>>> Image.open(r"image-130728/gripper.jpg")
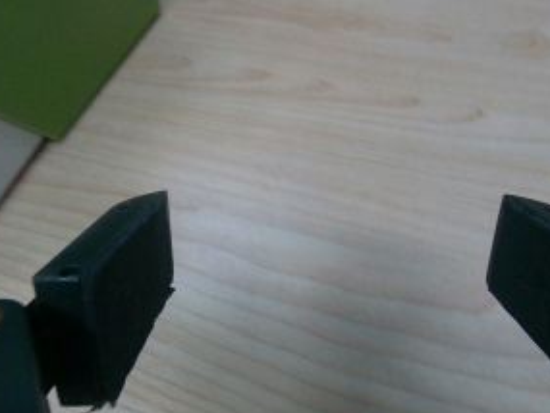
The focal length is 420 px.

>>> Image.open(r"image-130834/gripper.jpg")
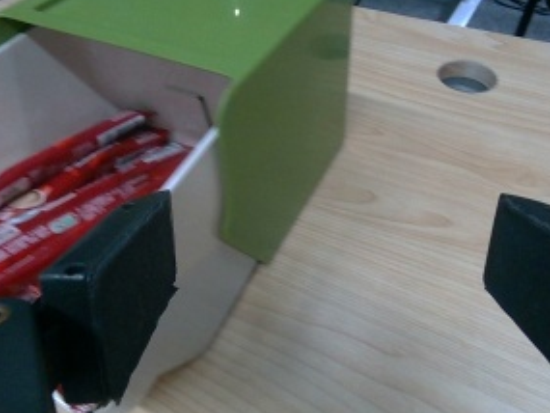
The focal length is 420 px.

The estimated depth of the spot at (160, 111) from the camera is 255 mm.
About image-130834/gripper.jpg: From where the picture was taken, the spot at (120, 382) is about 72 mm away.
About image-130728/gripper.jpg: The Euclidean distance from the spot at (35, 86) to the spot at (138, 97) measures 53 mm.
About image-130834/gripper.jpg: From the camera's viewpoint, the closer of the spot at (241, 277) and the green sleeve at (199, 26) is the green sleeve at (199, 26).
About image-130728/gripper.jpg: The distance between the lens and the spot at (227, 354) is 158 mm.
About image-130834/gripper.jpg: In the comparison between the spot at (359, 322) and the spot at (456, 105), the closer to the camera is the spot at (359, 322).
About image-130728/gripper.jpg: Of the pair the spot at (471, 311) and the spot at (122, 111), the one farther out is the spot at (122, 111).
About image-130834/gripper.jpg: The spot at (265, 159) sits 196 mm from the camera.
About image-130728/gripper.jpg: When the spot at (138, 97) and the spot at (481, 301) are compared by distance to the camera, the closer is the spot at (481, 301).
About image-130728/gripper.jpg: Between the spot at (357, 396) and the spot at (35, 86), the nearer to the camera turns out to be the spot at (357, 396).
